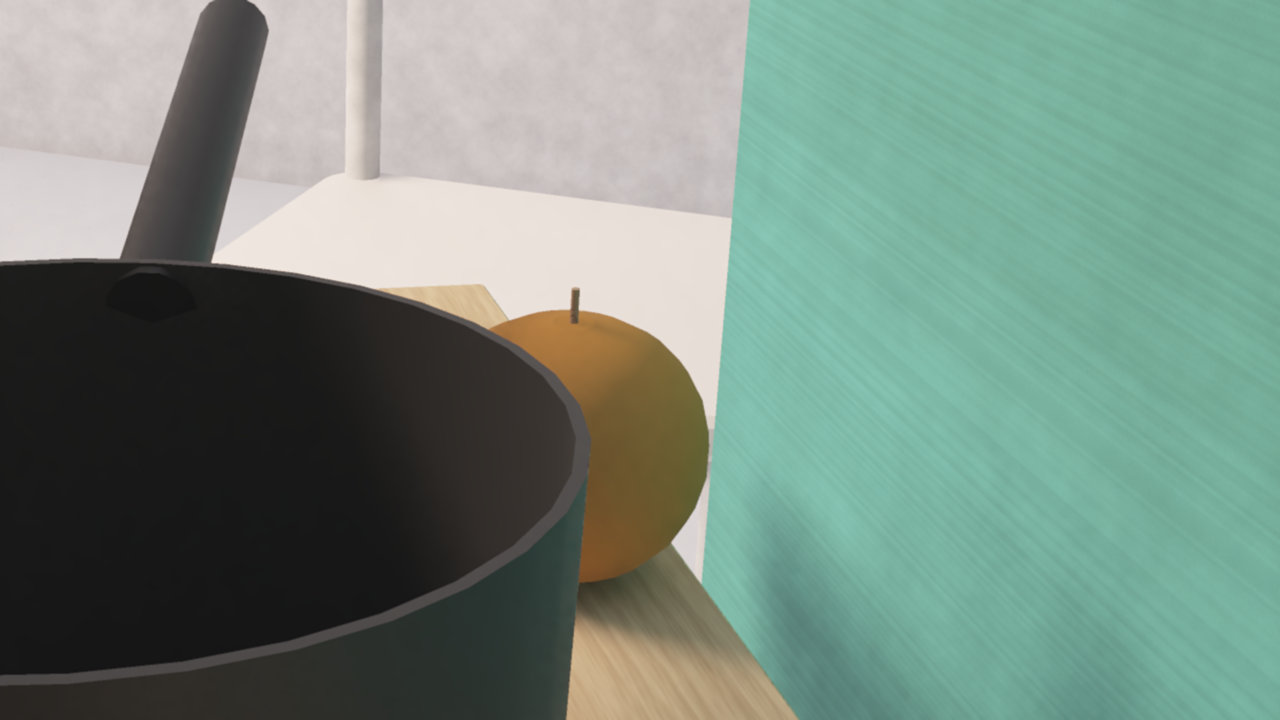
[request] Compute the norm of the vector from the spot at (467, 27) to the spot at (394, 632).
a. 128.8 cm
b. 59.2 cm
c. 280.1 cm
d. 609.2 cm
[reply] c
[request] please estimate depth for the spot at (391, 513)
a. 49.0 cm
b. 22.9 cm
c. 33.5 cm
d. 71.7 cm
[reply] a
[request] Guess how far the spot at (467, 27) is from the lens.
a. 82.0 cm
b. 307.1 cm
c. 42.4 cm
d. 158.7 cm
[reply] b
[request] Is the spot at (999, 93) in excess of 150 cm from the lens?
a. No
b. Yes
[reply] a
[request] I'd like to know the distance between the spot at (391, 513) and the spot at (686, 507).
a. 11.7 cm
b. 6.0 cm
c. 22.7 cm
d. 3.1 cm
[reply] a
